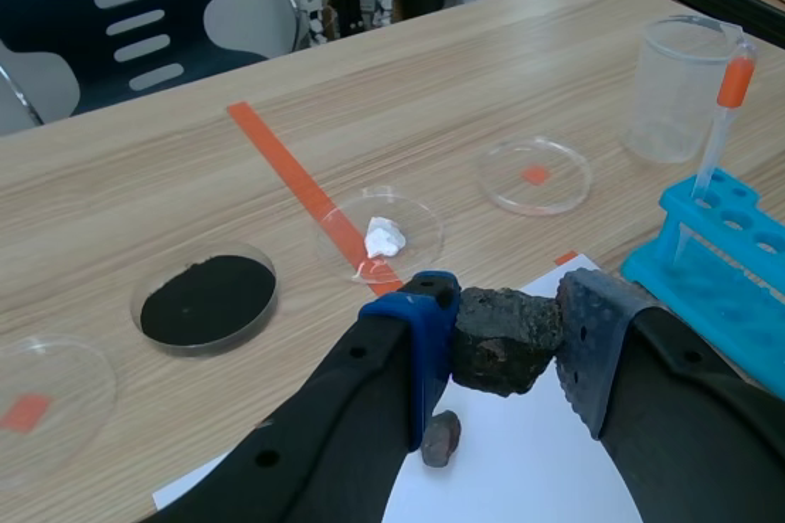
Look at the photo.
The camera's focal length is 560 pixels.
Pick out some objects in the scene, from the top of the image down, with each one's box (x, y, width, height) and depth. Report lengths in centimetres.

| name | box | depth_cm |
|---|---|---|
| clear plastic beaker | [623, 16, 122, 147] | 40.1 |
| clear petri dish | [478, 136, 114, 79] | 44.8 |
| clear petri dish | [315, 187, 129, 96] | 39.1 |
| crumpled white paper | [364, 217, 43, 42] | 37.8 |
| clear petri dish | [130, 242, 148, 115] | 35.2 |
| black powder | [140, 255, 136, 91] | 35.3 |
| clear petri dish | [0, 336, 116, 154] | 30.9 |

